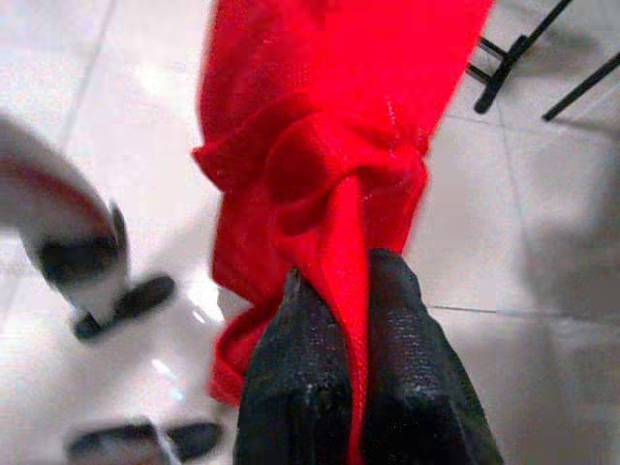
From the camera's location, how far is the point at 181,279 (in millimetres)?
774

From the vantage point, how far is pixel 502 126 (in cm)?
108.6

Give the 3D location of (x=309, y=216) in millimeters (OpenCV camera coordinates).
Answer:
(0, -3, 79)

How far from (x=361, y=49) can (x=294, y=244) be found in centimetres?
6.3

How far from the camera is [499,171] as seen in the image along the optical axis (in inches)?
40.12

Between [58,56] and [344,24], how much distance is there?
1.072m

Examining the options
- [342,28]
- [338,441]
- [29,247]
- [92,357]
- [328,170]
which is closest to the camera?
[338,441]

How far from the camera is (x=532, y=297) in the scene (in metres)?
0.907

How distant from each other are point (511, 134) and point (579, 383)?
0.645 metres

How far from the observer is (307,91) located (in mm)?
97

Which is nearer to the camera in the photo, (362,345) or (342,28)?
(362,345)

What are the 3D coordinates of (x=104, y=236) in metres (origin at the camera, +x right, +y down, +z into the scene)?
(-0.228, 0.005, 0.429)

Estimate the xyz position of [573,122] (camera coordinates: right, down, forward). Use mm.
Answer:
(773, -324, 1145)

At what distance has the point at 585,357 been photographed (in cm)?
88.4

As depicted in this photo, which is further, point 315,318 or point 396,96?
point 396,96

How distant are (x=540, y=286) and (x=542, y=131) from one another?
0.471 meters

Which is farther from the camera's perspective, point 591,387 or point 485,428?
point 591,387

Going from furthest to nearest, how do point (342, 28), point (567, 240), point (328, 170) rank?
point (567, 240)
point (342, 28)
point (328, 170)

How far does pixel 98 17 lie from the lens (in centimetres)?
97.4

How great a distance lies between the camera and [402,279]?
0.070m

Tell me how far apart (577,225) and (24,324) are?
125.4 cm

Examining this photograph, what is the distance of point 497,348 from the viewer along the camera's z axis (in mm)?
854

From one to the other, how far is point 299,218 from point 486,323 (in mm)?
904
